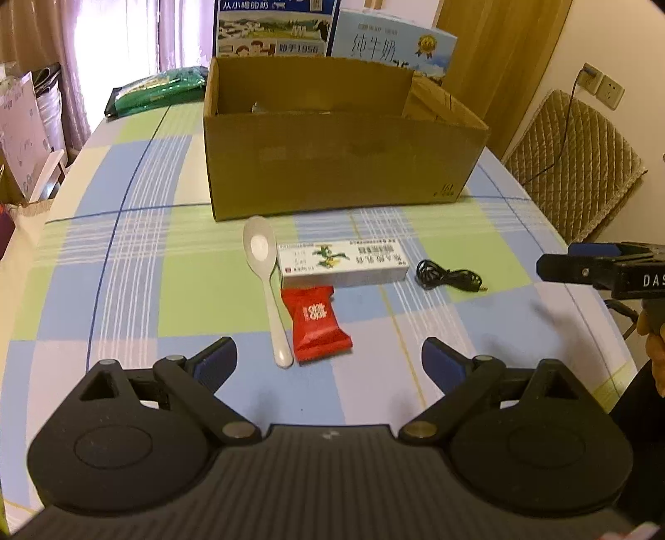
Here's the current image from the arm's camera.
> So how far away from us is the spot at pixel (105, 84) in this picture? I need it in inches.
Approx. 39.0 inches.
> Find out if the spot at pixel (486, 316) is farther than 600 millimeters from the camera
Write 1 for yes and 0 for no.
0
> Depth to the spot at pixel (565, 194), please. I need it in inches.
Approx. 28.7 inches.
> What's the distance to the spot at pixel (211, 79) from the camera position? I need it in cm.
Approx. 29.0 centimeters.
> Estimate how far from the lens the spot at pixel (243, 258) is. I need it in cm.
Approx. 30.7 centimeters.
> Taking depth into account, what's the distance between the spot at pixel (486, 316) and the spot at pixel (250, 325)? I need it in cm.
Approx. 24.7 centimeters.
